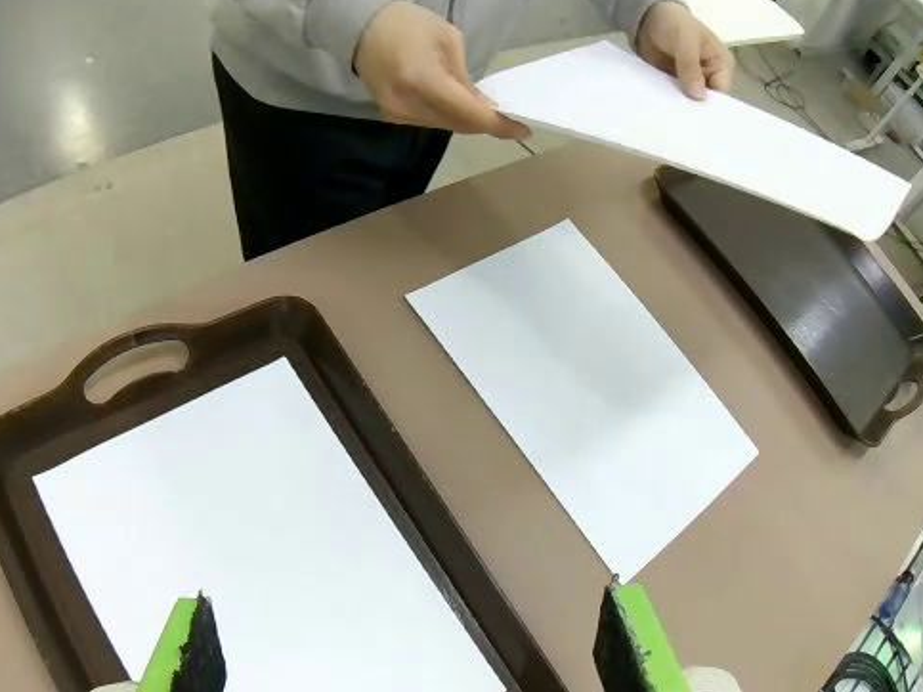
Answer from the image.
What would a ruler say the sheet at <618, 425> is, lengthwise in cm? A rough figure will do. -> The physical length of the sheet at <618, 425> comes to roughly 29 cm.
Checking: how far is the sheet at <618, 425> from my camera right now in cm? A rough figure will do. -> Seen from the camera, the sheet at <618, 425> lies at a depth of 57 cm.
